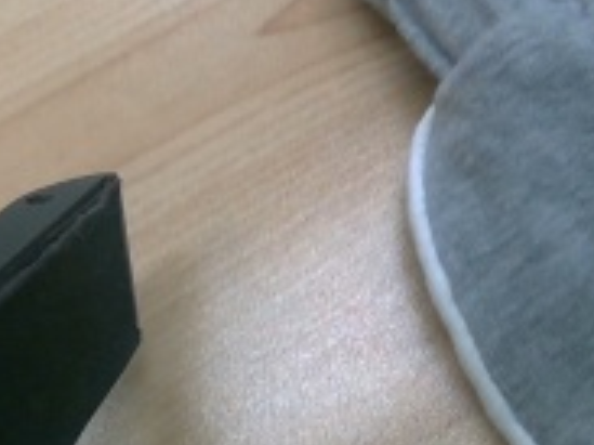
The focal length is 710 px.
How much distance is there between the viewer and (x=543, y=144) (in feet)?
0.301

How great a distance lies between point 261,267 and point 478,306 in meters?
0.037

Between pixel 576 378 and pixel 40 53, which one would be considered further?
pixel 40 53

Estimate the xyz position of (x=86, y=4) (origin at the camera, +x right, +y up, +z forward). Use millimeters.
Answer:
(-38, 40, 136)

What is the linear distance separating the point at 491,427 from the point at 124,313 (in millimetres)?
51

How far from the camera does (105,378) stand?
8.8cm

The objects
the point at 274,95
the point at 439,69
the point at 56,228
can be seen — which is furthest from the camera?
the point at 274,95

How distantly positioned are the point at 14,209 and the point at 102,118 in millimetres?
44

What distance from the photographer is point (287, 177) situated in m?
0.118

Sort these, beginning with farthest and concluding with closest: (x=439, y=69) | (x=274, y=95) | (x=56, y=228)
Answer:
(x=274, y=95) > (x=439, y=69) > (x=56, y=228)

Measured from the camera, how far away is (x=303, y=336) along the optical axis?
0.107 metres

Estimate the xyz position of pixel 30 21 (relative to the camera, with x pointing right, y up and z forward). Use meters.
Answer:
(-0.048, 0.037, 0.135)

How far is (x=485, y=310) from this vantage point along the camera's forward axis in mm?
89

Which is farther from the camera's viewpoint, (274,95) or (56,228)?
(274,95)

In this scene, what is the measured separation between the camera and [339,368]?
0.343ft

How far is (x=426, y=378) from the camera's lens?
10.2 cm

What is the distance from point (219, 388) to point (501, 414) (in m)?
0.041

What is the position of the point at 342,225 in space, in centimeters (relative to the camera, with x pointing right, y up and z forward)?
(0.8, -0.1, 11.3)

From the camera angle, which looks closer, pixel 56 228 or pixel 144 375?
pixel 56 228

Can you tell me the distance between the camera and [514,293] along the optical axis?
8.9 centimetres

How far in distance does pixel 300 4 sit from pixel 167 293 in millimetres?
58

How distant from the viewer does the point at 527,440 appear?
8.6cm
